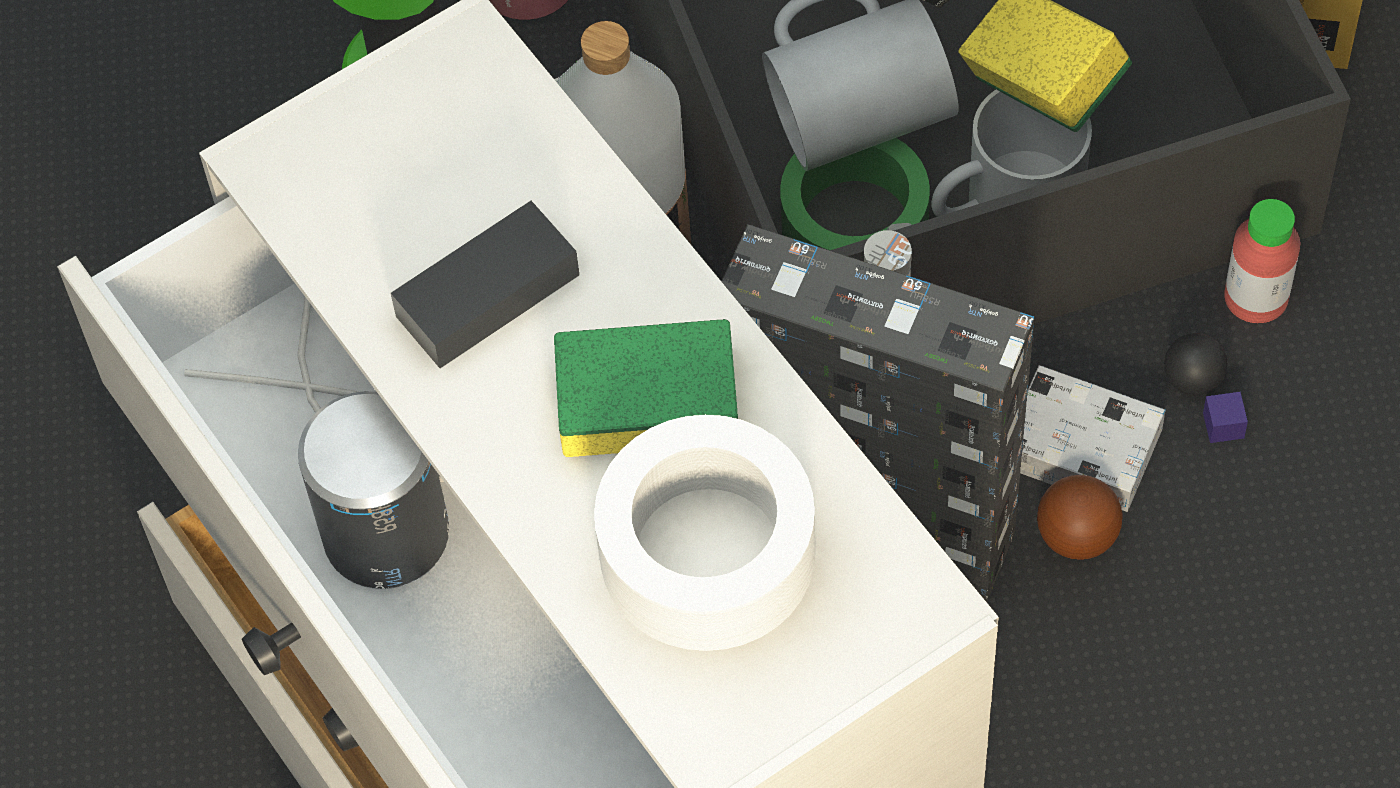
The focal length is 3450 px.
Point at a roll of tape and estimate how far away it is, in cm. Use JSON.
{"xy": [690, 468], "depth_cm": 182.9}
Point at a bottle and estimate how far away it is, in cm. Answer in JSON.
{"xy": [1263, 263], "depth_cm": 233.7}
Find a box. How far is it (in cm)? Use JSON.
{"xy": [1087, 433], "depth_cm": 233.1}
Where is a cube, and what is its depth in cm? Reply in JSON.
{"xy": [1225, 417], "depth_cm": 234.1}
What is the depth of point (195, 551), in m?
2.21
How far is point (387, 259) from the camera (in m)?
1.93
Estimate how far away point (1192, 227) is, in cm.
236.6
